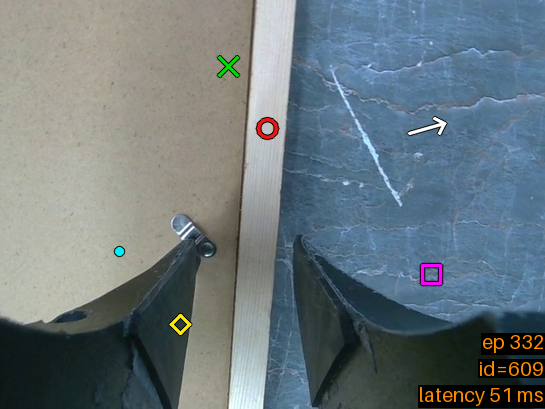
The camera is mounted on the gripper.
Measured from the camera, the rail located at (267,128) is 15.0 centimeters away.
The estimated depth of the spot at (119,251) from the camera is 15.3 centimeters.
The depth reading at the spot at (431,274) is 17.8 centimeters.
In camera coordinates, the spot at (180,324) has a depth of 10.8 centimeters.
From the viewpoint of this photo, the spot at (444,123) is 16.9 centimeters away.
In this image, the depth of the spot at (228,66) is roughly 15.1 centimeters.
